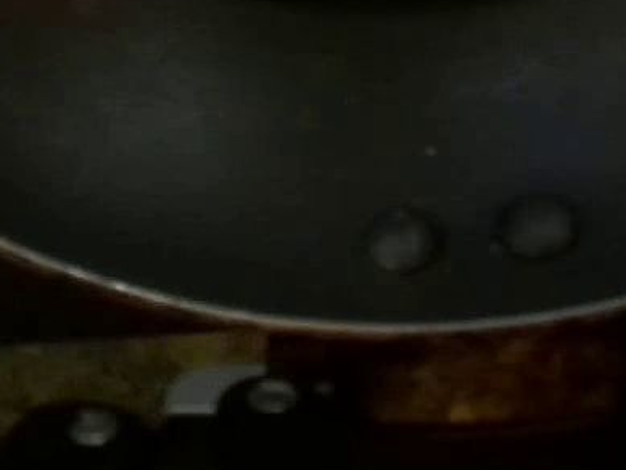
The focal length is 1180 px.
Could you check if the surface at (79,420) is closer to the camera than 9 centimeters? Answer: No
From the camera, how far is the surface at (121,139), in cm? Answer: Around 15.3 centimeters.
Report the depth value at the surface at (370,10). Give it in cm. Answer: It's about 16.9 centimeters away.
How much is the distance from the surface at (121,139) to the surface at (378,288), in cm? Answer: About 4.0 centimeters, straight-line.
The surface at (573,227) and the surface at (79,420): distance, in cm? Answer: My estimate is 6.5 centimeters.
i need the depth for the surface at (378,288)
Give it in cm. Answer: Maybe 14.2 centimeters.
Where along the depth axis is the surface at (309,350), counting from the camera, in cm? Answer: Roughly 14.0 centimeters from the viewpoint.
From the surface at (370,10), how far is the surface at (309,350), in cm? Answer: About 5.4 centimeters apart.
